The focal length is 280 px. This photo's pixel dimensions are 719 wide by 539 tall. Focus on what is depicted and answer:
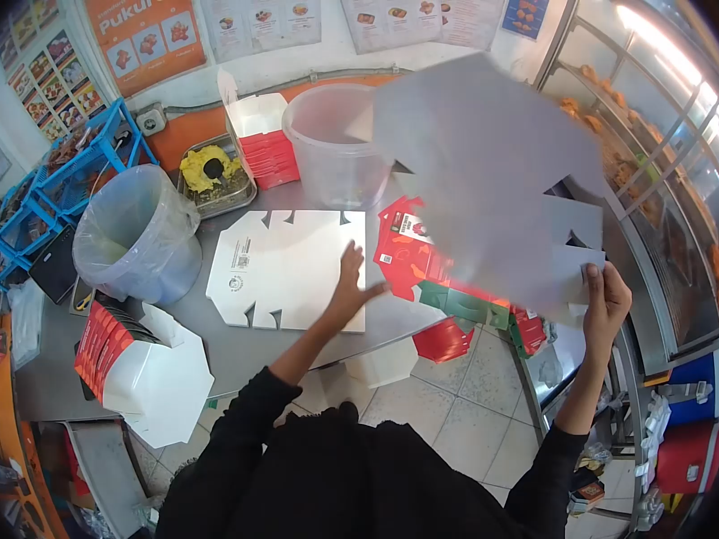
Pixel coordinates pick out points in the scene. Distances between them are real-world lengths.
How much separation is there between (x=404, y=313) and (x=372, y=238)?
0.186 meters

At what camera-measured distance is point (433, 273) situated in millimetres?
599

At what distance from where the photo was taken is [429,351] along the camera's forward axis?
1054 mm

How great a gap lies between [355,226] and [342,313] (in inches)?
11.71

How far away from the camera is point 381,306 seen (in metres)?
0.560

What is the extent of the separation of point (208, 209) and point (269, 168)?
0.643ft

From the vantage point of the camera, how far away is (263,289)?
1.784 ft

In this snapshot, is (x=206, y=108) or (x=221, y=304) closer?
(x=221, y=304)

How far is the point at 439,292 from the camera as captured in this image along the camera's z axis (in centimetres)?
58.2

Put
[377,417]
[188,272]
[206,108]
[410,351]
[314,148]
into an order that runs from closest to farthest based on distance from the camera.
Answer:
[314,148] → [188,272] → [206,108] → [410,351] → [377,417]

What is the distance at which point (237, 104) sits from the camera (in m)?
0.560

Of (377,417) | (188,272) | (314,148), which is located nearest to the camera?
(314,148)

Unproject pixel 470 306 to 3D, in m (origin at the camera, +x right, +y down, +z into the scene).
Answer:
(0.240, 0.079, 0.564)

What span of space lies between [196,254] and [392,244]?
0.458 metres

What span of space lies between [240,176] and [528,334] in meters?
1.381

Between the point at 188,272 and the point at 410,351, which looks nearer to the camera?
the point at 188,272

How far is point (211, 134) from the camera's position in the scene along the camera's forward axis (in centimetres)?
71.1

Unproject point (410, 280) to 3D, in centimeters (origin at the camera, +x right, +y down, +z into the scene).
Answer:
(11.0, 2.3, 59.2)

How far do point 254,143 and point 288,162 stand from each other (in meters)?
0.101

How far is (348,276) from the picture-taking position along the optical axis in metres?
0.392

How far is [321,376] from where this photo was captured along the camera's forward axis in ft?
3.982

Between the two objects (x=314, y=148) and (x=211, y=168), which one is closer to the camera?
(x=314, y=148)

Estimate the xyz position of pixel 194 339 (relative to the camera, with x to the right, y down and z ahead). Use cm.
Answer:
(-33.7, 14.5, 48.3)
